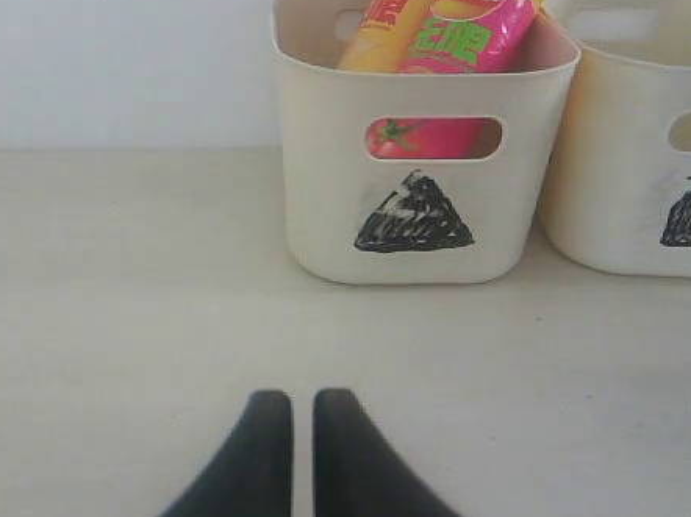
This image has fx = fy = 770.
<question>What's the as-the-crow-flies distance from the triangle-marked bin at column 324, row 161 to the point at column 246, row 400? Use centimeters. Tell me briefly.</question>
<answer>It's about 14.2cm.</answer>
